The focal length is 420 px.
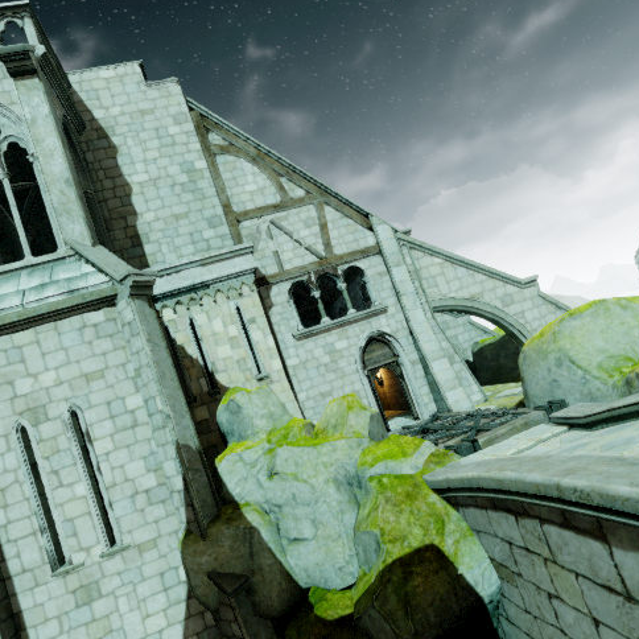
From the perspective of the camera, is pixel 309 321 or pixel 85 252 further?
pixel 309 321

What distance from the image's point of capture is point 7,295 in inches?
349

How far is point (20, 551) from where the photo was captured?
7.78m

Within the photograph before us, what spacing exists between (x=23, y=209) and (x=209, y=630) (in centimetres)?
1488

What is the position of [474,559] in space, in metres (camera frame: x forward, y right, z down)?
(5.97, 2.29, 3.54)

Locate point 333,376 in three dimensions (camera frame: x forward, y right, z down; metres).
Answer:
(13.96, 0.46, 1.96)

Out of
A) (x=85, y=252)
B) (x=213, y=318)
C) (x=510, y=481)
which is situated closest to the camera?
(x=510, y=481)

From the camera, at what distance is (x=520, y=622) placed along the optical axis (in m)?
5.61

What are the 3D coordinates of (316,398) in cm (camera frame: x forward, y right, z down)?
(1369, -11, 262)

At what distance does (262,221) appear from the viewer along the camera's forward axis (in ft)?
48.1

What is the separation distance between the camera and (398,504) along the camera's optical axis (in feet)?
22.3

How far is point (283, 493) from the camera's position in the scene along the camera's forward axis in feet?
27.1

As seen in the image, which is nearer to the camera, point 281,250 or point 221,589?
point 221,589

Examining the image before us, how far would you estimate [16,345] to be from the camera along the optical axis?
859 centimetres

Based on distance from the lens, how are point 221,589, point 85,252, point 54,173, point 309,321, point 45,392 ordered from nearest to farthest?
point 221,589, point 45,392, point 85,252, point 54,173, point 309,321

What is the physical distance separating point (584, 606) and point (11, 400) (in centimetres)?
999

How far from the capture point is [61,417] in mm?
8435

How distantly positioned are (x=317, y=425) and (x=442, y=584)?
4512 mm

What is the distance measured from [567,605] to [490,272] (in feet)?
41.6

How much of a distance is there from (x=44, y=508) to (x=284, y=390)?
6.52 meters

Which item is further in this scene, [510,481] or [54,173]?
[54,173]

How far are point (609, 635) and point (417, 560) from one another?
8.15ft

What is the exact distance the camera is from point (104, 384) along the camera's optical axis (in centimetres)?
874
